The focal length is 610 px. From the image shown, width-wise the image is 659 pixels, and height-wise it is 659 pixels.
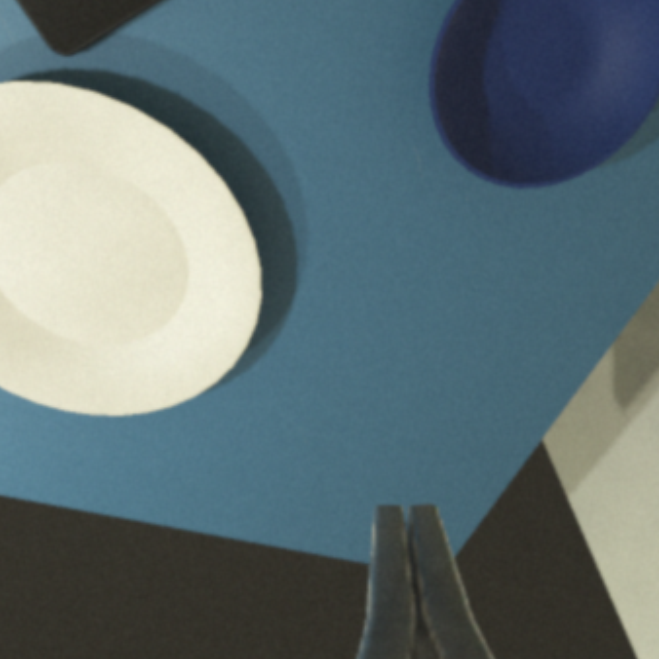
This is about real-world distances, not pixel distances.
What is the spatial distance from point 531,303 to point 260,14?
0.252 metres

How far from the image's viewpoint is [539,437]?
1.655 ft

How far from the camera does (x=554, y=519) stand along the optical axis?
1.763 meters

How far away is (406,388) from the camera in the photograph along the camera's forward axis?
1.548 feet

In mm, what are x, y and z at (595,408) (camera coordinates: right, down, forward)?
(347, 105, 798)

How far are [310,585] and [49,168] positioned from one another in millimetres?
1809

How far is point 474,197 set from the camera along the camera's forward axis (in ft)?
1.270

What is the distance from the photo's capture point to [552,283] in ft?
1.388

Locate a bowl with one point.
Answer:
(552, 55)

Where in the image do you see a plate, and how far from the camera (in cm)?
(69, 248), 39.4 cm

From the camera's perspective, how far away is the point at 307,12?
328 millimetres

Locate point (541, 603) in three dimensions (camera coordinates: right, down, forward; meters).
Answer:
(0.706, 0.917, 2.005)

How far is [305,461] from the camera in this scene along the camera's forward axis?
513 mm

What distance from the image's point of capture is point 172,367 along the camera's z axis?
17.19 inches
